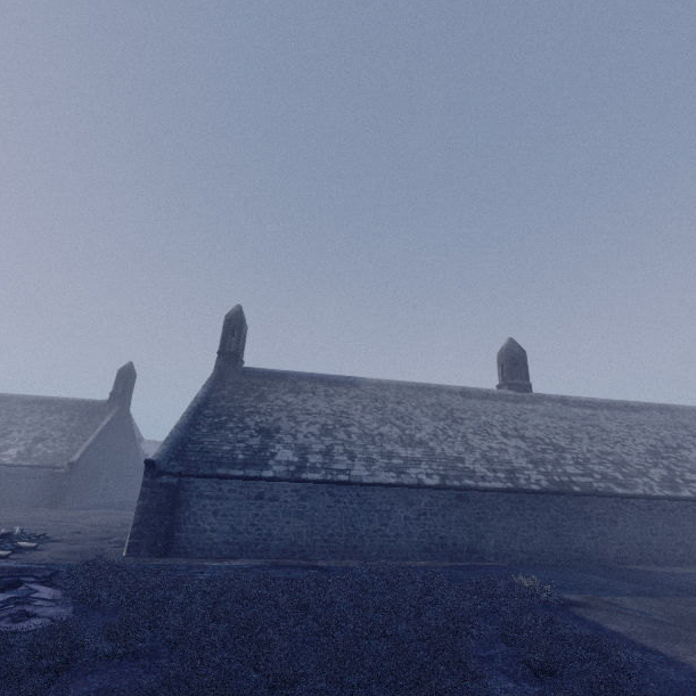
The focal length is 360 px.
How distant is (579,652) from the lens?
19.8 feet

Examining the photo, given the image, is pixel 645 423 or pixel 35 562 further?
pixel 645 423

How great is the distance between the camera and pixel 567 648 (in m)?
6.19

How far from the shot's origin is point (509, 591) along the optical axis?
9325 mm

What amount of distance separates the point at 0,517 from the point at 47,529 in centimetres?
598

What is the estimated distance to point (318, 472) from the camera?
15.0 metres

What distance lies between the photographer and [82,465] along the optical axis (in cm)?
2882

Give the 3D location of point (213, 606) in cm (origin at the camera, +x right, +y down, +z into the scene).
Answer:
(-257, 499, 694)

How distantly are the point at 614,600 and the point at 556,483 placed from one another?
6.42m

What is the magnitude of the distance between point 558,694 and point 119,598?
8.21m

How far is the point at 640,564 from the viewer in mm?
15351

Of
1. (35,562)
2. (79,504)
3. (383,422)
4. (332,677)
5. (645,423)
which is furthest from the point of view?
(79,504)

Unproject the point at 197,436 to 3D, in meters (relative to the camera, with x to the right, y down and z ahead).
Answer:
(-6.57, 3.98, 16.01)

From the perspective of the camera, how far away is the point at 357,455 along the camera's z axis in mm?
16246

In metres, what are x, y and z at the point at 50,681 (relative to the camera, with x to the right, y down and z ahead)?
(-3.96, 4.48, 4.86)

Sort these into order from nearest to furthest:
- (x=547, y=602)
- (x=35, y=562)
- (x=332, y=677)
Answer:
1. (x=332, y=677)
2. (x=547, y=602)
3. (x=35, y=562)

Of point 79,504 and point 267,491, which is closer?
point 267,491

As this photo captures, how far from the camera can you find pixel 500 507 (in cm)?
1537

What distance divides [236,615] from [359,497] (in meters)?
8.61

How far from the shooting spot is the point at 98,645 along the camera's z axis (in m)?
5.63

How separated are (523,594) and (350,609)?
18.1 feet

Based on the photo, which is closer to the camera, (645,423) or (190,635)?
(190,635)

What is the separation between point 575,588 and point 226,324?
2045cm
